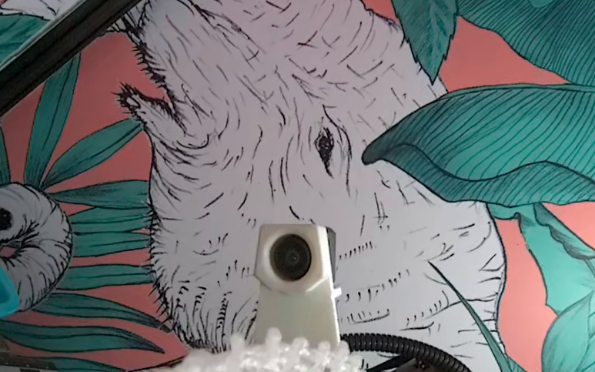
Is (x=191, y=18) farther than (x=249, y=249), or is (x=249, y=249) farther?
(x=191, y=18)

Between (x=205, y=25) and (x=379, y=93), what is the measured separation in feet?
0.831

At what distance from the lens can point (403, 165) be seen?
712 mm

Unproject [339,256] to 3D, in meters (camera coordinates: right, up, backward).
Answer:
(0.060, -0.094, -0.706)

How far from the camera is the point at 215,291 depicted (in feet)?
2.347

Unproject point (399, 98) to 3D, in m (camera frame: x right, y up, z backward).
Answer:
(0.141, 0.106, -0.724)

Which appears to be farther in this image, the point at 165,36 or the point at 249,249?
the point at 165,36

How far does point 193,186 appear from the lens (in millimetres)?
736

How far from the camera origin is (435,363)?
27.6 cm

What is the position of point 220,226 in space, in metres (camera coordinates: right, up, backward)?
(-0.104, -0.057, -0.726)

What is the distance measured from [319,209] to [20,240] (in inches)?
16.36

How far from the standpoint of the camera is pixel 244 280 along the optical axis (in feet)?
2.341

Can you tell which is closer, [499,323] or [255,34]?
[499,323]

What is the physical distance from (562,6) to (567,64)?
7.2 cm

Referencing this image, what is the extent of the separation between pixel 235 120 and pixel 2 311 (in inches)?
14.35

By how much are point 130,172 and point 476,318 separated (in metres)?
0.513

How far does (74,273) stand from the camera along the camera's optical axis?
0.735 meters

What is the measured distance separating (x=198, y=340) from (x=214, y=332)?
0.024 metres

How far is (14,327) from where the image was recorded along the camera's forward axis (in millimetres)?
731

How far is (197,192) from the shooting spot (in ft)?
2.410

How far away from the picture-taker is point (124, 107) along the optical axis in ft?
2.490
